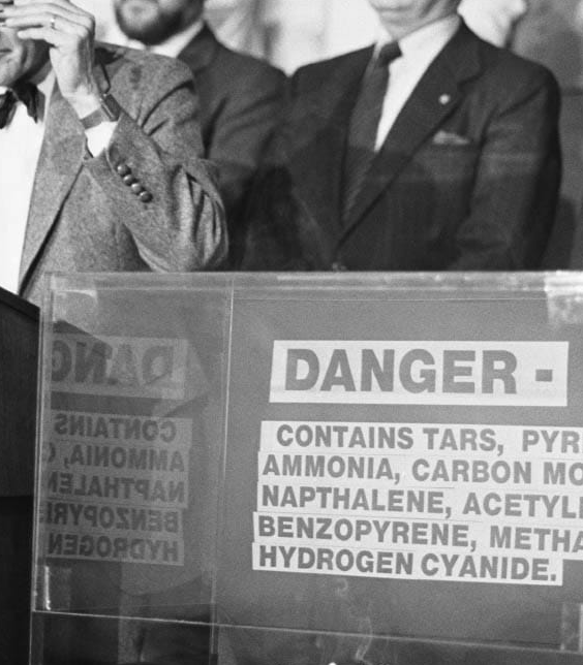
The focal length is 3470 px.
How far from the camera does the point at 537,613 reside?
338cm

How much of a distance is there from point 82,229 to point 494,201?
7.96 ft

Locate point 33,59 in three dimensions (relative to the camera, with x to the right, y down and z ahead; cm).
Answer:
(-39, -41, 524)

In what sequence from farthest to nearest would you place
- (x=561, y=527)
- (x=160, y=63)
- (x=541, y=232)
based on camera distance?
(x=541, y=232)
(x=160, y=63)
(x=561, y=527)

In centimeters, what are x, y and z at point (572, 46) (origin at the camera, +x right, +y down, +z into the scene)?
(62, -63, 771)

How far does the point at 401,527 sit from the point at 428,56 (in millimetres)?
4296

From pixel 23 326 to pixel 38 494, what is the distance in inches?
16.9

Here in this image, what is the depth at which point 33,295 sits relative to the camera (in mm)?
4997

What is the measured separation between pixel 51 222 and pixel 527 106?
2.60 m

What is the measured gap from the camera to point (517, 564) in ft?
11.2

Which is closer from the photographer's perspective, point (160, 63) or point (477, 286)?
point (477, 286)

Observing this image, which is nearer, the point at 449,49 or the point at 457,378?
the point at 457,378

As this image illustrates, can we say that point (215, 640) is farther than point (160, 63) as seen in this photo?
No

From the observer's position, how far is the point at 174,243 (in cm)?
472

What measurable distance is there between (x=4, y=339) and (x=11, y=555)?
27 centimetres

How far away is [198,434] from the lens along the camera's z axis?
3.71 metres

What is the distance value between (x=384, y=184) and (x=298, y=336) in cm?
407

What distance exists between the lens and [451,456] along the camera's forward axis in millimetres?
3468

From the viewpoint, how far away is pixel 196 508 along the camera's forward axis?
3.69m

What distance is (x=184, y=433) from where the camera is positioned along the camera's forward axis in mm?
3731

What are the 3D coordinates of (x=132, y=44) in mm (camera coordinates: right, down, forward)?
(-392, -711, 8583)

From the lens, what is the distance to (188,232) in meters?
4.72

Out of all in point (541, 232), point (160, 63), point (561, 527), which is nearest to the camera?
point (561, 527)
